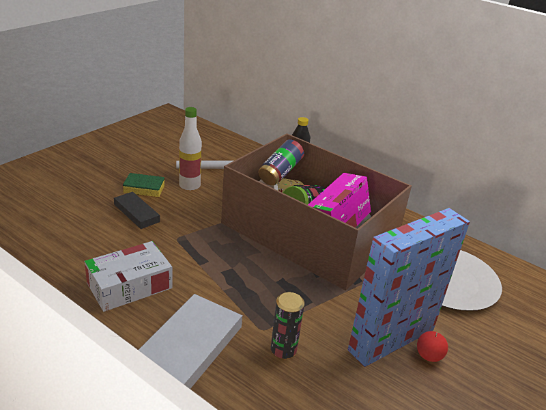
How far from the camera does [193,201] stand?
5.193 ft

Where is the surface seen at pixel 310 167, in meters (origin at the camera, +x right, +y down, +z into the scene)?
(0.101, -0.103, 1.590)

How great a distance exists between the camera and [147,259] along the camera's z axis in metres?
1.266

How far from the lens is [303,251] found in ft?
4.485

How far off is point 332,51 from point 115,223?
0.791 meters

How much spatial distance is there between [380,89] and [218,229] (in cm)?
61.5

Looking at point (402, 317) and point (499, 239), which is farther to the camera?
point (499, 239)

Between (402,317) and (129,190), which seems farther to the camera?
(129,190)

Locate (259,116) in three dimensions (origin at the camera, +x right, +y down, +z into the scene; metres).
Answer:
(-0.045, -0.300, 1.980)

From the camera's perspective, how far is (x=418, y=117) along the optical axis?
1.619m

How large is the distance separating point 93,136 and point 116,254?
69.5 centimetres

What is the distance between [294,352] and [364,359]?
0.137 m

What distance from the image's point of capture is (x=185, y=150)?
156.4 centimetres

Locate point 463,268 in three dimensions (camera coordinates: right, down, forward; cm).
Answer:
(46.8, 15.7, 143.6)

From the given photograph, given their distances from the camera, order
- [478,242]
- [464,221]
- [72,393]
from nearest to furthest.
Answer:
[72,393]
[464,221]
[478,242]

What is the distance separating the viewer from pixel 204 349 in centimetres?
110.5

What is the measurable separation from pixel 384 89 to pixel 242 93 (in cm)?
54.1

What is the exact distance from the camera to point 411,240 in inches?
40.43

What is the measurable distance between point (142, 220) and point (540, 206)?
1.017 metres

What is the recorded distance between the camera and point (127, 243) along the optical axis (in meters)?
1.406

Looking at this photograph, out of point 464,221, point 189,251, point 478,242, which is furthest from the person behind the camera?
point 478,242

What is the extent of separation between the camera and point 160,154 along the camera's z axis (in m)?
1.786

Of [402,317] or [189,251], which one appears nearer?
[402,317]
